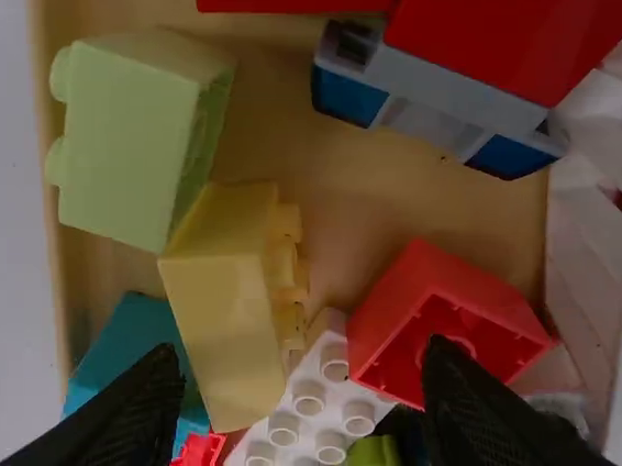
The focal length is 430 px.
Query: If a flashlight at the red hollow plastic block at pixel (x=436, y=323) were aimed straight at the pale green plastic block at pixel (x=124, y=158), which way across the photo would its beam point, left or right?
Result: left
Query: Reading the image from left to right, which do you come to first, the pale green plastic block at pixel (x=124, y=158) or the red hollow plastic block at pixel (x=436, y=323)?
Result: the pale green plastic block
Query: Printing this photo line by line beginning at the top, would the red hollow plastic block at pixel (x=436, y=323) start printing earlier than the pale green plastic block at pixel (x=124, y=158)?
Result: no
